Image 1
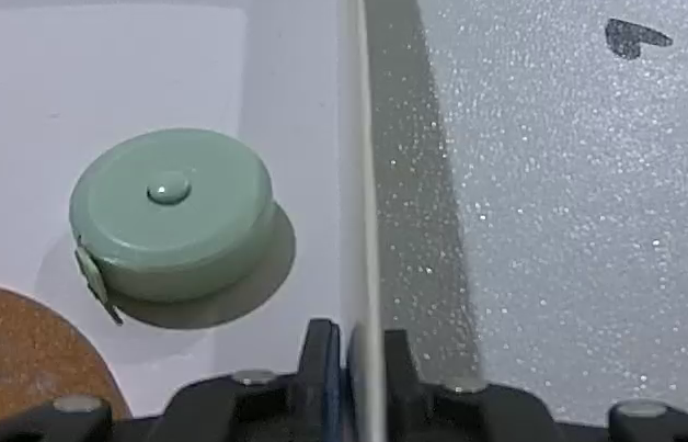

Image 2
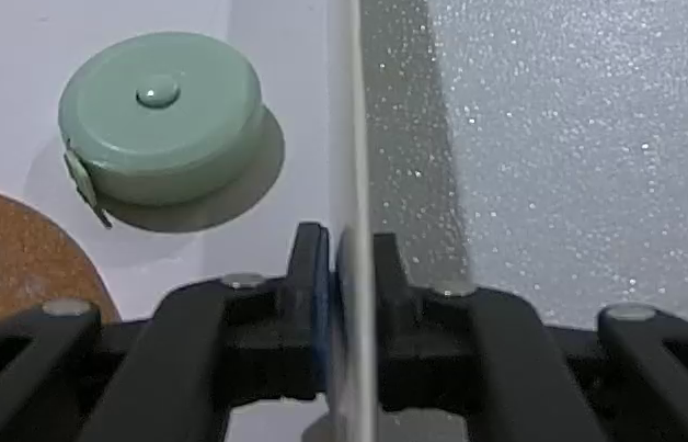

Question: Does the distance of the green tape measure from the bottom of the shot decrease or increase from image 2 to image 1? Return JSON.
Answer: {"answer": "decrease"}

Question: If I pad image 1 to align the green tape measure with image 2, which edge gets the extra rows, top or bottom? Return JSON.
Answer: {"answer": "bottom"}

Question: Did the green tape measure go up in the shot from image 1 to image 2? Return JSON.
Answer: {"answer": "yes"}

